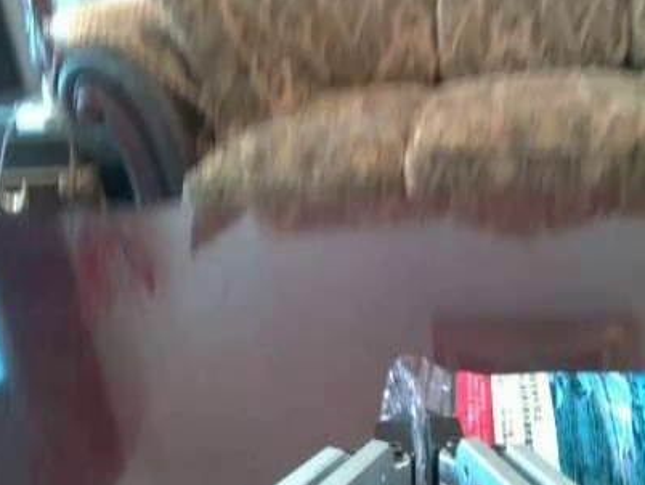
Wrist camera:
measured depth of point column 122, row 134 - 4.3 ft.
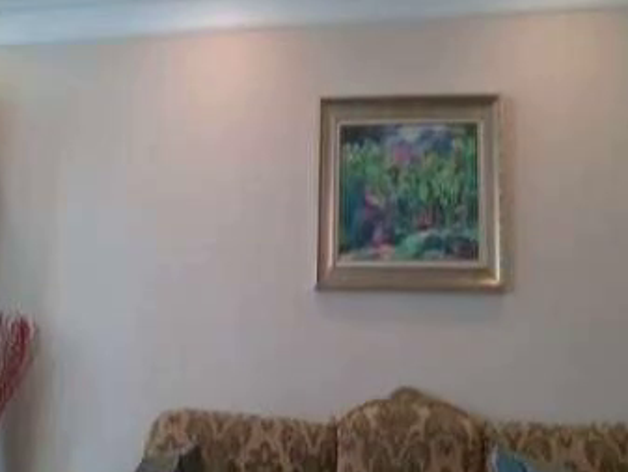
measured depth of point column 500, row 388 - 8.3 ft.
